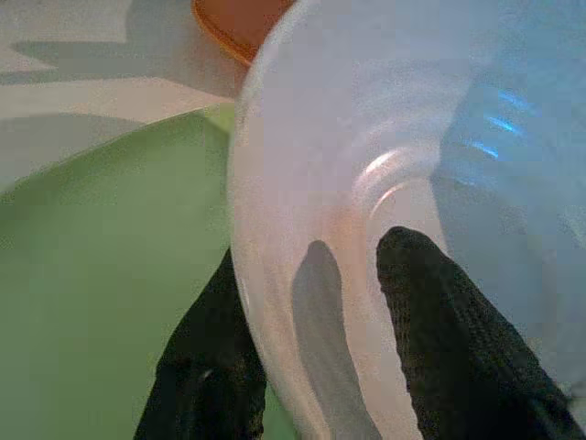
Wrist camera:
The vector from pixel (468, 211) to the bowl at pixel (412, 138) has a length of 0.035 m.
The depth of the bowl at pixel (412, 138) is 0.132 m.
From pixel (402, 175) to pixel (200, 84) it is 0.144 m.
The distance separating pixel (534, 170) and pixel (354, 176) is roughly 0.071 m.
The distance from pixel (123, 77) to pixel (367, 234) is 0.176 m.
The z-distance from the camera to pixel (123, 77) is 0.213 m.
Comparing pixel (200, 84) with pixel (534, 170), the object at greater depth is pixel (200, 84).
